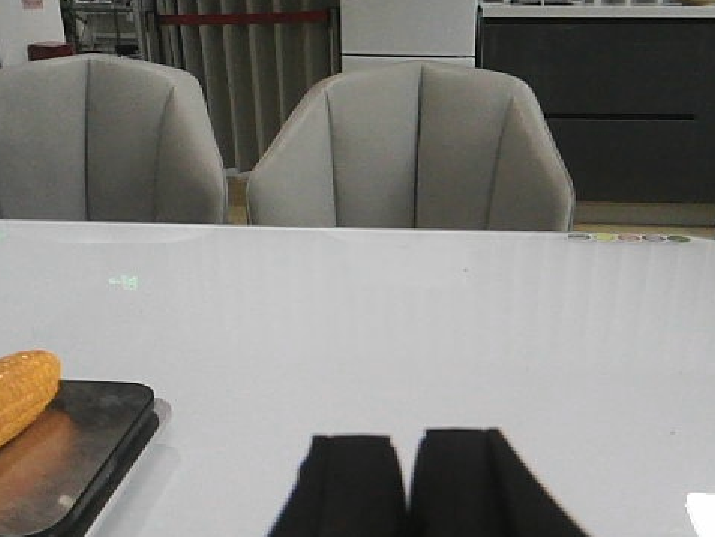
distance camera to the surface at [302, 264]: 79 centimetres
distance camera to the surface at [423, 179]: 118 centimetres
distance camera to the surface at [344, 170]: 117 centimetres
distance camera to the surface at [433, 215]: 118 centimetres
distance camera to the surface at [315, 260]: 80 centimetres
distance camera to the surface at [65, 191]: 123 centimetres
